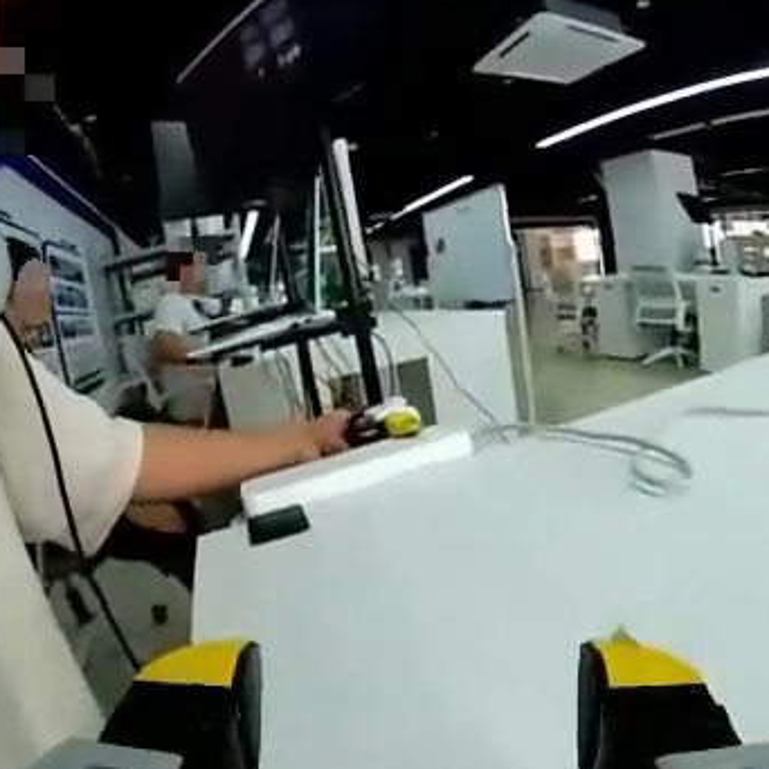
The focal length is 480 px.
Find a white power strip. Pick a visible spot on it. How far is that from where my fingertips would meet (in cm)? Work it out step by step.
Where the fingertips would meet: pixel (458, 625), depth ≈ 12.8 cm
White power strip: pixel (372, 464), depth ≈ 43.4 cm
Ahead = object depth - fingertip depth = 43.4 - 12.8 = 30.6 cm
Right of the fingertips ≈ -5.4 cm
Down from the fingertips ≈ -2.6 cm
Total distance = sqrt(ahead^2 + right^2 + down^2) = sqrt(30.6^2 + (-5.4)^2 + (-2.6)^2) = 31.2 cm
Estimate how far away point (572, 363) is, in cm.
420.6
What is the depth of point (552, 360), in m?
4.444
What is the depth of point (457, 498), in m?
0.372
